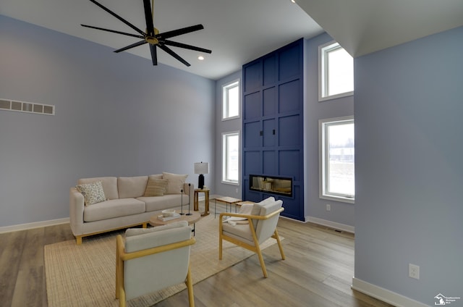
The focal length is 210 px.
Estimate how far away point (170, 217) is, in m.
3.168
